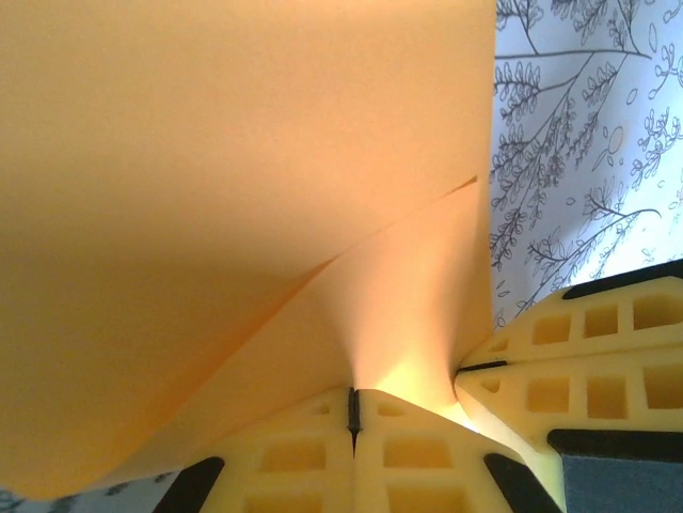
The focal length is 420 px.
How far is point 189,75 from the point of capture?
5.3 cm

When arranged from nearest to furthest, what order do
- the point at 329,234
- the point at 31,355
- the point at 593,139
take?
1. the point at 31,355
2. the point at 329,234
3. the point at 593,139

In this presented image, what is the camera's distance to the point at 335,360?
0.279 ft

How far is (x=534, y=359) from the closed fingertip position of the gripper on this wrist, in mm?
47

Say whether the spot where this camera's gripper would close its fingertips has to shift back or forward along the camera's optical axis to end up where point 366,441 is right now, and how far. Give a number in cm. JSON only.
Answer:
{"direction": "back", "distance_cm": 2.7}

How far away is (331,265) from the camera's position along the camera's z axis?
7.6 cm

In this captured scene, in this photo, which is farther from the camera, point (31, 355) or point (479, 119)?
point (479, 119)

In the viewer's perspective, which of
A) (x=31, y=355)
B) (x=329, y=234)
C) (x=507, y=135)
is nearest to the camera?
(x=31, y=355)

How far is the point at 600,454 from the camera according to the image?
76 millimetres

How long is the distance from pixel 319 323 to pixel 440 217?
0.035 m

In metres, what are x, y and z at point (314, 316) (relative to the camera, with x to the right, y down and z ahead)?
(-0.006, 0.011, 0.077)

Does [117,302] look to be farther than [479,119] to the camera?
No

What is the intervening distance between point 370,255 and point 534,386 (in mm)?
53

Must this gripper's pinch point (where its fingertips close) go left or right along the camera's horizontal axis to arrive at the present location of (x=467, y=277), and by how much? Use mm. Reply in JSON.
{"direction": "right", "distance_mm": 29}

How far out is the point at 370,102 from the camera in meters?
0.069

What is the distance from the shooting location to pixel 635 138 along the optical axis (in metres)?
0.143

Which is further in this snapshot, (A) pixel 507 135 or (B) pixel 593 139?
(B) pixel 593 139

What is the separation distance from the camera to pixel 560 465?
0.269 ft

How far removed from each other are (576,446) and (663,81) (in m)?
0.133

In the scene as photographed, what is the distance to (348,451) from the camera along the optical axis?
6.4 centimetres

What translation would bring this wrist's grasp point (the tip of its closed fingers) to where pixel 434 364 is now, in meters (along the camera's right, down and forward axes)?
(0.022, -0.006, 0.015)

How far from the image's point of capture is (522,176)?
10.9 cm

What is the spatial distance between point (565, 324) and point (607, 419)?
0.033 meters

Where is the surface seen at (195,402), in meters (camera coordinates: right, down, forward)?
(-0.025, 0.024, 0.068)

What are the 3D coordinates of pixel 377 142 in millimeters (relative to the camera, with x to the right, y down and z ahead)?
(6, -20, 73)

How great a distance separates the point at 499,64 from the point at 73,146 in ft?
0.273
